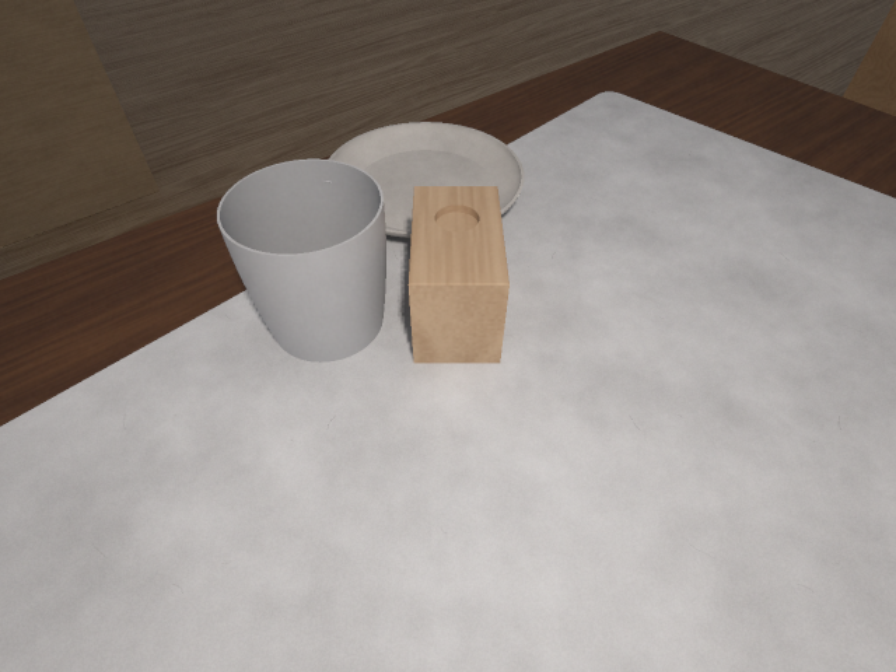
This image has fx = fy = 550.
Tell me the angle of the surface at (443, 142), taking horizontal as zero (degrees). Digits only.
27
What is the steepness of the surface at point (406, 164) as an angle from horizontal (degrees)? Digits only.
0
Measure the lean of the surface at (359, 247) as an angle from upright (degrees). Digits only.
1
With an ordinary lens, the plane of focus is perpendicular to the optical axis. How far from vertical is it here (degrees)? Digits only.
49
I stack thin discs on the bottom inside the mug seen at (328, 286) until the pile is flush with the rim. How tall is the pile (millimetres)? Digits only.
84
